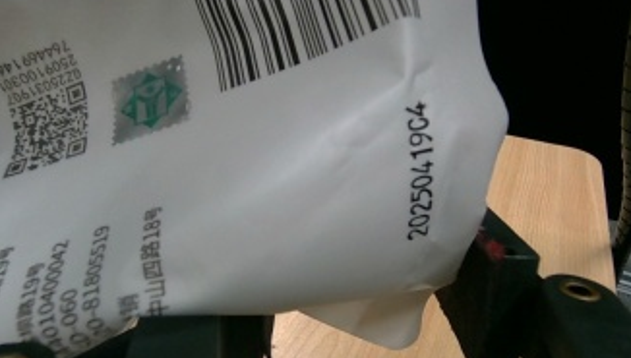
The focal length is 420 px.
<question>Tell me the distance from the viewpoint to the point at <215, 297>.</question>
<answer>Approx. 6.1cm.</answer>
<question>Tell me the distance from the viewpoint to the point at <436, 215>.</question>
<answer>Approx. 6.5cm.</answer>
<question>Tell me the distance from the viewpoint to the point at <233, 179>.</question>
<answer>Approx. 6.4cm.</answer>
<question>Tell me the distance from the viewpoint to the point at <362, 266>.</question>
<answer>Approx. 6.4cm.</answer>
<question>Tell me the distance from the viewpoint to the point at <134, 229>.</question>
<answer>Approx. 6.7cm.</answer>
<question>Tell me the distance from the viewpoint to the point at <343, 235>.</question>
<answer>Approx. 6.1cm.</answer>
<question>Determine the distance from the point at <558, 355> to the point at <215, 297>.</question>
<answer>Approx. 5.1cm.</answer>
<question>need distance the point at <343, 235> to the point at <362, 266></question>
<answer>Approx. 0.6cm.</answer>
